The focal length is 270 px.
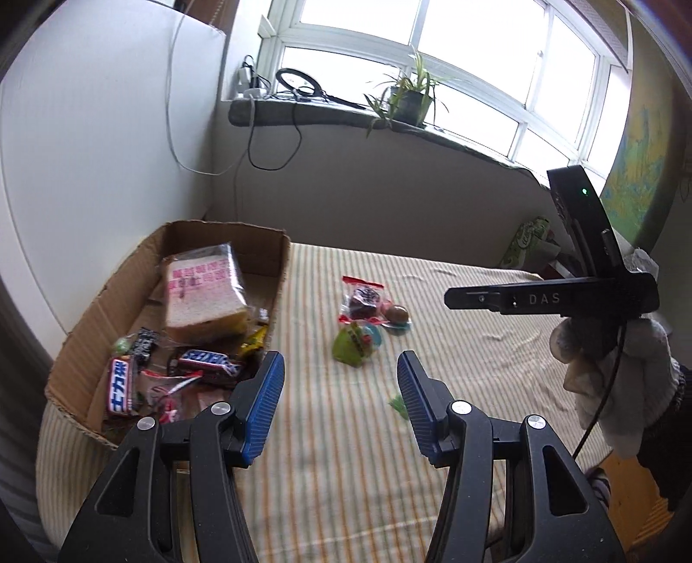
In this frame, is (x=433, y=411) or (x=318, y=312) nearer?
(x=433, y=411)

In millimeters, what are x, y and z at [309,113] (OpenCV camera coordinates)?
(-80, -455, 585)

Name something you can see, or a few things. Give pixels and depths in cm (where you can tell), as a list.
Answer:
- brown jelly cup (396, 315): 30.5 cm
- cardboard box (280, 260)
- small green candy (398, 404)
- windowsill (346, 120): 60.2 cm
- green packet (352, 341): 25.9 cm
- red-topped dark snack bag (363, 297): 29.5 cm

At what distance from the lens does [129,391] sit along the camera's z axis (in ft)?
0.484

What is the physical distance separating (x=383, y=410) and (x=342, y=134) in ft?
2.162

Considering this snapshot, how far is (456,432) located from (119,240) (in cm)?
43.3

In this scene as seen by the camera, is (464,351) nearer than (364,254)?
Yes

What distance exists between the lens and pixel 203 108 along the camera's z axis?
46.2 centimetres

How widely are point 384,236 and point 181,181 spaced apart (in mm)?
618

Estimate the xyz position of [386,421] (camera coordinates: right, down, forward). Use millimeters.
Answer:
(40, 118, 213)

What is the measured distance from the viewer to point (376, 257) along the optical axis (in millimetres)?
413

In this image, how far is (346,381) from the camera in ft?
0.785

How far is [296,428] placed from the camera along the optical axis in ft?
0.633

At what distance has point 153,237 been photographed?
253 millimetres

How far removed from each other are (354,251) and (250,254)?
0.168 m

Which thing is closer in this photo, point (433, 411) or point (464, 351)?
point (433, 411)

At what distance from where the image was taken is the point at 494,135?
4.315 feet

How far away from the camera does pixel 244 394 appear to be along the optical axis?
84 mm
